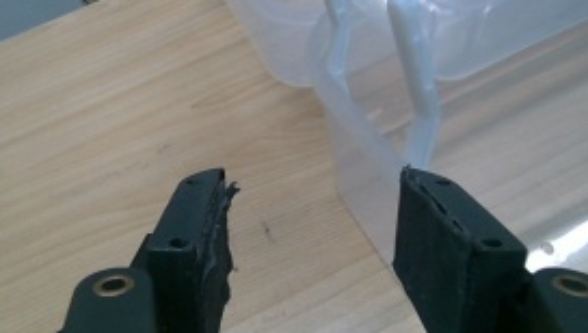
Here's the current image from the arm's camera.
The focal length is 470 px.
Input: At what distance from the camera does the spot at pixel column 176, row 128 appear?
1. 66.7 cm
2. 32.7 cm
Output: 2. 32.7 cm
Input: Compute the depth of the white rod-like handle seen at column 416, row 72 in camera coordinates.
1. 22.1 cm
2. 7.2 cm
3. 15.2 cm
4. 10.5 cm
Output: 3. 15.2 cm
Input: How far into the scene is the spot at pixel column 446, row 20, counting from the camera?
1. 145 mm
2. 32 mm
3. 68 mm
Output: 1. 145 mm
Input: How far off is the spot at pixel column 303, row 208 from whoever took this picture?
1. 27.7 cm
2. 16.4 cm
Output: 1. 27.7 cm
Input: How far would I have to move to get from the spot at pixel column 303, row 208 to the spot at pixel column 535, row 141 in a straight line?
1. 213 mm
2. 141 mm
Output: 2. 141 mm
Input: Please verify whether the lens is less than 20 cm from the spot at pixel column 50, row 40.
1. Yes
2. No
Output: 2. No
